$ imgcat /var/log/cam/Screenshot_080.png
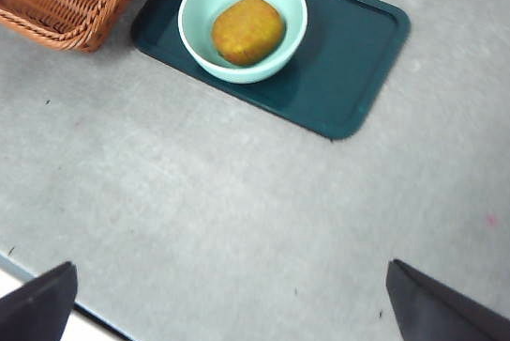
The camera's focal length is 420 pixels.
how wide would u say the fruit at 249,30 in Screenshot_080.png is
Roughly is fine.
About 7 centimeters.
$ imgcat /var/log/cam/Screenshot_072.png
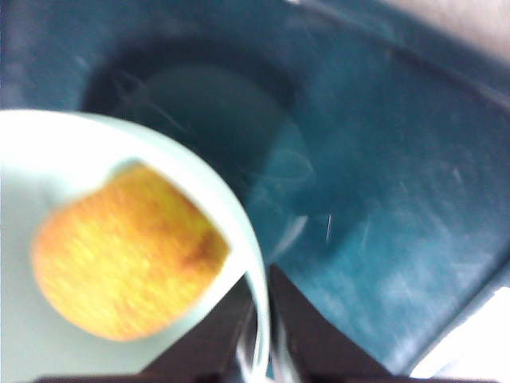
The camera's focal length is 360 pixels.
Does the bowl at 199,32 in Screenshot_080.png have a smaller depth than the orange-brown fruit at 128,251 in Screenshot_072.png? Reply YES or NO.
NO.
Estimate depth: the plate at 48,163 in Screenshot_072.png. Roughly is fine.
About 13 centimeters.
